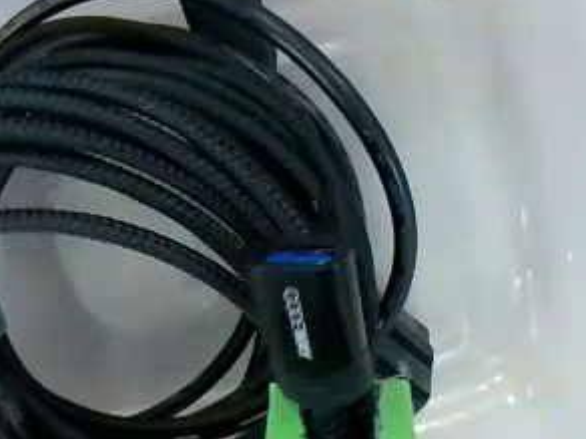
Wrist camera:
The z-distance from the camera to the spot at pixel column 530, row 187 is 236 millimeters.
Compared with the spot at pixel column 221, row 187, the spot at pixel column 454, row 179 is farther from the lens by 101 millimeters.
The spot at pixel column 324, row 107 has a depth from the camera of 224 millimeters.
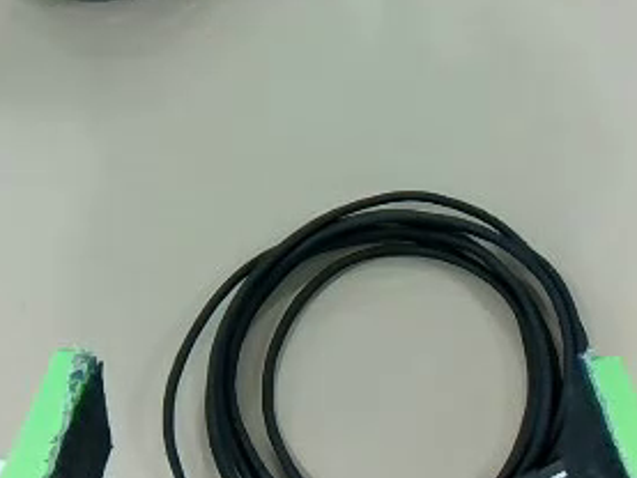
The z-distance from the camera to the spot at pixel column 180, row 26 is 403 millimeters.
The wide coil at column 373, row 405 has a depth from the camera of 325 millimeters.
